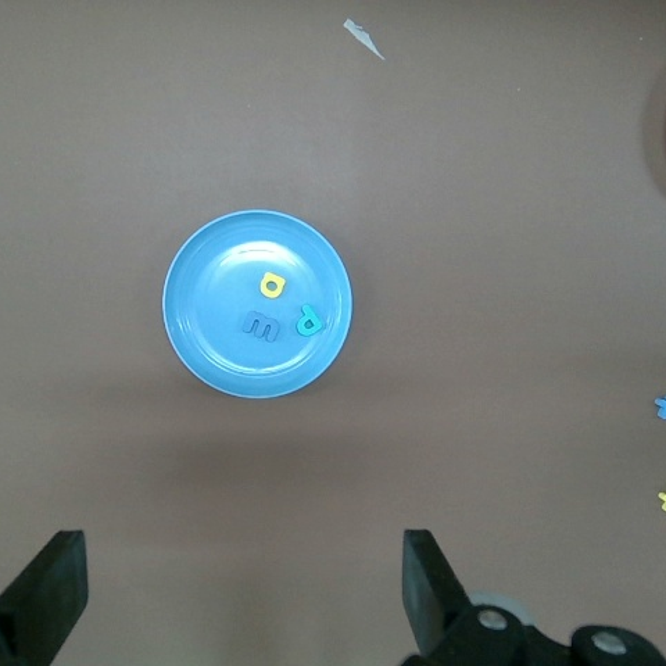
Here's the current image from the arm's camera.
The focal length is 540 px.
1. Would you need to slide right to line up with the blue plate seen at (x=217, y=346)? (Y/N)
N
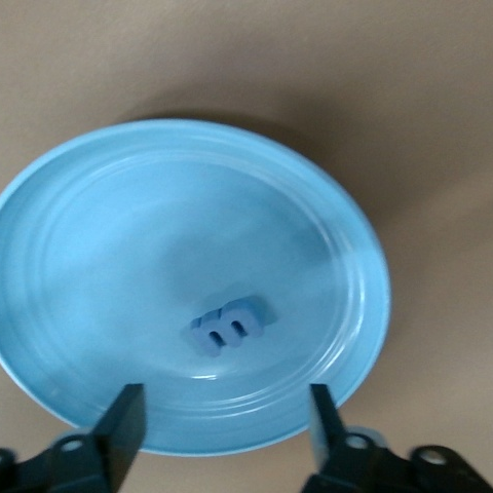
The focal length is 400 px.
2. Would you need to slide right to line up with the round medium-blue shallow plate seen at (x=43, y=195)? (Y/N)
N
